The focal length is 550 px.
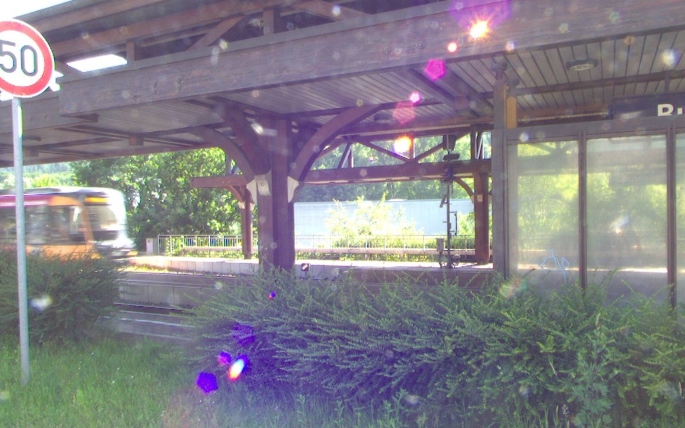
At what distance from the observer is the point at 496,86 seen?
5.61 metres

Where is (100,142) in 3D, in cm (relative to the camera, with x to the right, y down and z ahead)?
(-401, -114, 896)

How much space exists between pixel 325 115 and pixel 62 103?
3224 millimetres

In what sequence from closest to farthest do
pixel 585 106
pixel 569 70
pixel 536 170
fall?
1. pixel 536 170
2. pixel 569 70
3. pixel 585 106

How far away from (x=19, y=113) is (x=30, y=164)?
4999mm

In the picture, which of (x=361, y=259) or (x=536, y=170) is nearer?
(x=536, y=170)

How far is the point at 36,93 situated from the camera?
4.43m

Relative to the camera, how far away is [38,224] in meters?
22.3

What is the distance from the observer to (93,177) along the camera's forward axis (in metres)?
35.7

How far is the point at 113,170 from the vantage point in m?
35.5

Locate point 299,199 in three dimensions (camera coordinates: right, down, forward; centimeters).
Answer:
(-57, -18, 722)

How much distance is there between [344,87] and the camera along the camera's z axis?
5439 millimetres

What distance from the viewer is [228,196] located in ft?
97.3

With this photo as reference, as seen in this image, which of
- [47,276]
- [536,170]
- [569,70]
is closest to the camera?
[536,170]

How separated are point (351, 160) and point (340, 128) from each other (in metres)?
14.8

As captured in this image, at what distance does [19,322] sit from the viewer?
19.2 feet

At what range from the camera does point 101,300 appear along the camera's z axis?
5752 mm

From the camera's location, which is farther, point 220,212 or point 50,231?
point 220,212

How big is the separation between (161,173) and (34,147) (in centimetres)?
2420

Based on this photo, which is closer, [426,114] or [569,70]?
[569,70]

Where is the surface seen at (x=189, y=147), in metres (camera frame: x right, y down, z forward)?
(-2.68, -1.12, 9.52)

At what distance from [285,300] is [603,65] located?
3.32 meters

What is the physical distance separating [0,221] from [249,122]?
85.3ft
